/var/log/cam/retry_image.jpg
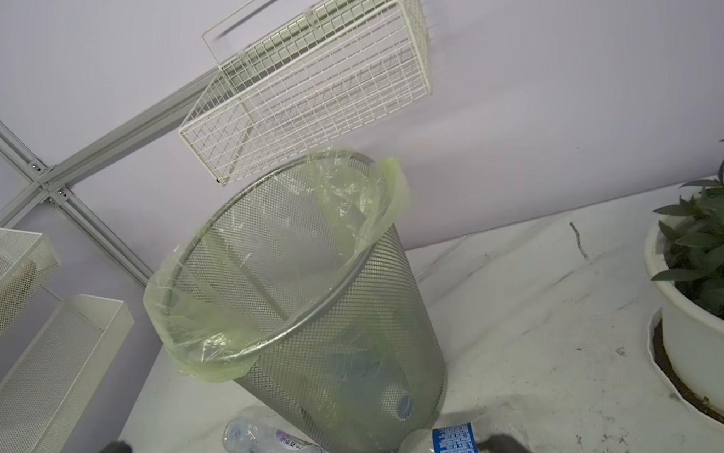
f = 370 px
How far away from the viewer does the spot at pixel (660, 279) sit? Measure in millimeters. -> Estimated at 340 mm.
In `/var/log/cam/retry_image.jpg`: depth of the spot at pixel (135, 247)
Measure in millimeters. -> Somewhere near 783 mm.
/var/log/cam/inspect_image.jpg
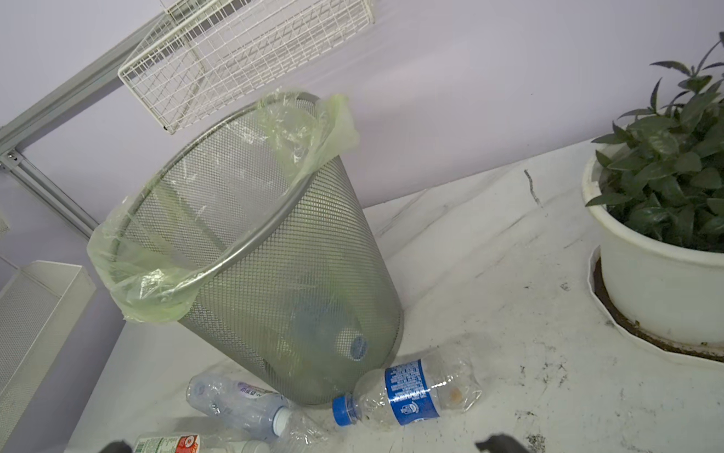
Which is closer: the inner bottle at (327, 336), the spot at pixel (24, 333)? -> The inner bottle at (327, 336), by the look of it.
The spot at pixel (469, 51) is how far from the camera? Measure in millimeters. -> About 537 mm.
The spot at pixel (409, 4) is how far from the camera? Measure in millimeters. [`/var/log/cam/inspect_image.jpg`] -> The depth is 497 mm.
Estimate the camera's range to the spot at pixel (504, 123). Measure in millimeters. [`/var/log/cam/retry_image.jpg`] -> The spot at pixel (504, 123) sits about 562 mm away.
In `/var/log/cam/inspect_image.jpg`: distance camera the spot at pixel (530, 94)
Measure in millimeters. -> The depth is 575 mm.
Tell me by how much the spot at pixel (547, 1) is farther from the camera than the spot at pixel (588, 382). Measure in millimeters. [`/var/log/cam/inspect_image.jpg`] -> Around 107 mm deeper.
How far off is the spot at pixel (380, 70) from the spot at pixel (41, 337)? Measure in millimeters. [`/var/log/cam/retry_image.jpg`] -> Around 710 mm.
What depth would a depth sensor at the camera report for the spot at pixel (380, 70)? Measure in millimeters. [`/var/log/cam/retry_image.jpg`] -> I'd estimate 513 mm.
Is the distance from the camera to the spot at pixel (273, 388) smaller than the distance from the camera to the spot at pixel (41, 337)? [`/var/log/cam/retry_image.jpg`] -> yes
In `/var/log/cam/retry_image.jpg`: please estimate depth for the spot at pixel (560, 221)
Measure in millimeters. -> That's 610 mm.
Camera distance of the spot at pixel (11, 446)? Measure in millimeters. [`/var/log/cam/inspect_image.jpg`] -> Approximately 532 mm.
